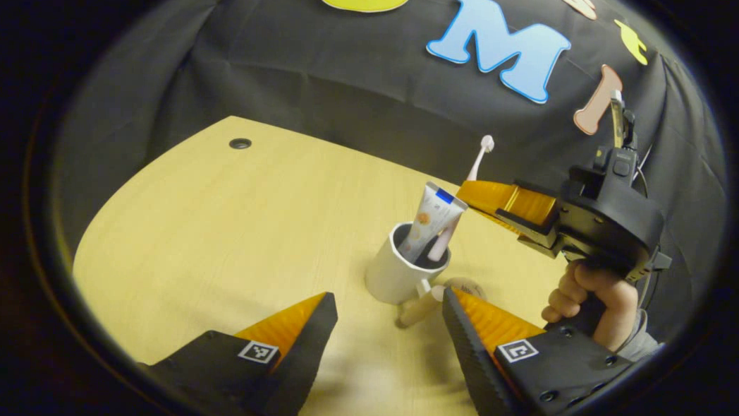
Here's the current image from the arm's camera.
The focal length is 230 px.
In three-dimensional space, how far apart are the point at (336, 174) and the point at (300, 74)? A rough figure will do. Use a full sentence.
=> Between the point at (336, 174) and the point at (300, 74), the distance is 37 cm.
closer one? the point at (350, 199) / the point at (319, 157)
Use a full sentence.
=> From the camera's viewpoint, the closer of the point at (350, 199) and the point at (319, 157) is the point at (350, 199).
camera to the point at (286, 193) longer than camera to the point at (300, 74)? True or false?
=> false
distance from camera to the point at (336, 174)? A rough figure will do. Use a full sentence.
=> The camera sees the point at (336, 174) at a depth of 52 cm.
